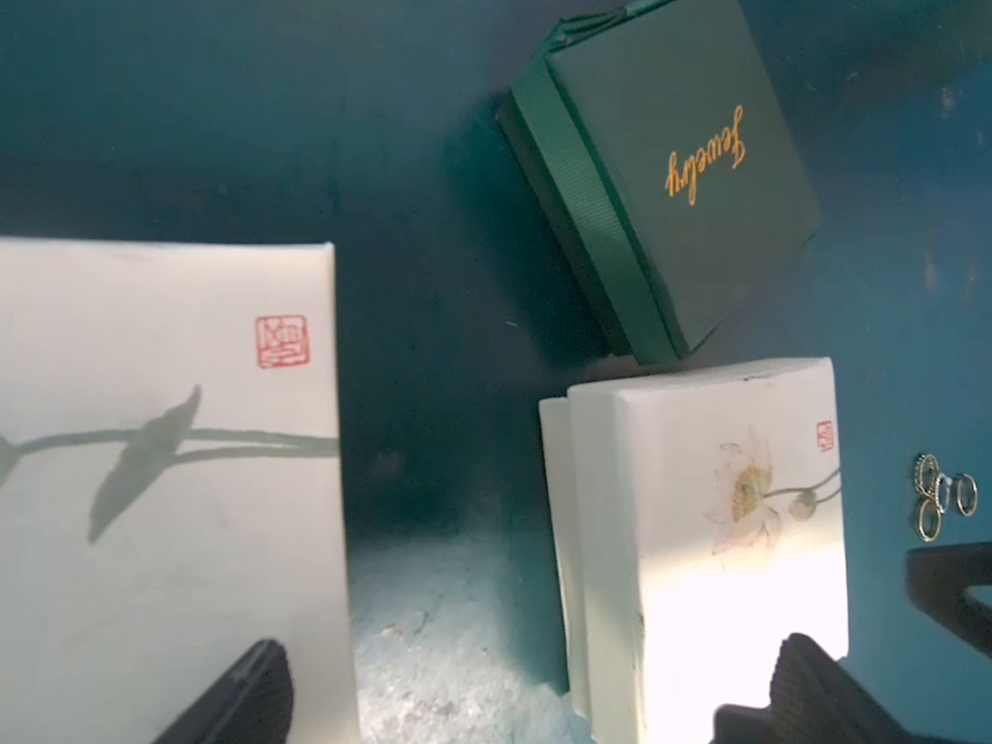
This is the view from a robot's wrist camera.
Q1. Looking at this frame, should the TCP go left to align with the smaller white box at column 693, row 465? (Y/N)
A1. N.

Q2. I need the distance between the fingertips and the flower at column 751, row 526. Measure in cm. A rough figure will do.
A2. 8 cm.

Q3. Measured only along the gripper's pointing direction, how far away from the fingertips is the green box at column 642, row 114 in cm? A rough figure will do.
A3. 10 cm.

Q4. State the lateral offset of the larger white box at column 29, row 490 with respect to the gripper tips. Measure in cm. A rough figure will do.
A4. Left: 7 cm.

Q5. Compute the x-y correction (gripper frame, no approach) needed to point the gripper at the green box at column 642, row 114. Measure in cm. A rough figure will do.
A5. Right: 3 cm, up: 6 cm.

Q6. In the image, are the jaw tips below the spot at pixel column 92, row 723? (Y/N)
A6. N.

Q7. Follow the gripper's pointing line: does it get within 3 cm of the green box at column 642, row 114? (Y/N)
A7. N.

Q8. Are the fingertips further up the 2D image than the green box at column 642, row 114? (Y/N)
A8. N.

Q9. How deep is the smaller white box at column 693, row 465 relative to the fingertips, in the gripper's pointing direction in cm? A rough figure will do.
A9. 5 cm.

